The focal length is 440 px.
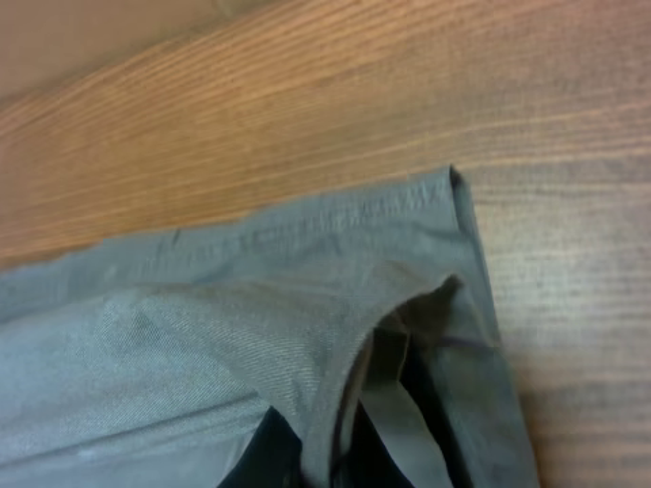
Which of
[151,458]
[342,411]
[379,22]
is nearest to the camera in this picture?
[342,411]

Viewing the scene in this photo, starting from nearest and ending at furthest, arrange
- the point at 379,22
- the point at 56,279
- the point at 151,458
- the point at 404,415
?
the point at 404,415 < the point at 151,458 < the point at 379,22 < the point at 56,279

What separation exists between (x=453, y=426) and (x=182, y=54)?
0.317 m

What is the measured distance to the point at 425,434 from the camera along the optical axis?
18.2 centimetres

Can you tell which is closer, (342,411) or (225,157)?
(342,411)

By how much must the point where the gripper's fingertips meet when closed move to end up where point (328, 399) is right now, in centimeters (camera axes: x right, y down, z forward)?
(0.3, -0.6, -1.4)

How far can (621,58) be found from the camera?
0.210 m

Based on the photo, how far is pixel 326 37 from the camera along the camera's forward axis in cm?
28.5

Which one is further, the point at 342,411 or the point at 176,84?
the point at 176,84

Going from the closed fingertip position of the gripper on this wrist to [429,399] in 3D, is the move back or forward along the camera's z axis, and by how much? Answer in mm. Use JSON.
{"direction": "forward", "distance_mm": 94}

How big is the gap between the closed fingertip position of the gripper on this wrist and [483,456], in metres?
0.119

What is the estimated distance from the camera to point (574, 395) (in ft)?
0.600

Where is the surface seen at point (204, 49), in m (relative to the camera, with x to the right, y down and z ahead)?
(-0.092, -0.147, 0.329)

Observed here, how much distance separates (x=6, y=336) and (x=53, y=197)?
121mm

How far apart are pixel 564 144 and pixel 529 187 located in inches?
1.03

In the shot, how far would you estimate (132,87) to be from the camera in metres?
0.352

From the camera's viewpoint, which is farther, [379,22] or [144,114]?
[144,114]

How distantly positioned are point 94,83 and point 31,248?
150mm

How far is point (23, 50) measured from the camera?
366 mm

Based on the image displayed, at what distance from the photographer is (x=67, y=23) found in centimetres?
33.9

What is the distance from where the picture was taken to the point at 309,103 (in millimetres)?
276

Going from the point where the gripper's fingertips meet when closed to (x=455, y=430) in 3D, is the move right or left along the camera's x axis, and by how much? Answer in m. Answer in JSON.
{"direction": "right", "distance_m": 0.056}

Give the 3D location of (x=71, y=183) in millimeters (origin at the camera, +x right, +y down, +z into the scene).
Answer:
(-207, -49, 351)

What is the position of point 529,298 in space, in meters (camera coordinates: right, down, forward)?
(0.092, 0.025, 0.199)

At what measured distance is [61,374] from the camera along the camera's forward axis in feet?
0.855

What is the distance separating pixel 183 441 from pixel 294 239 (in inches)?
4.93
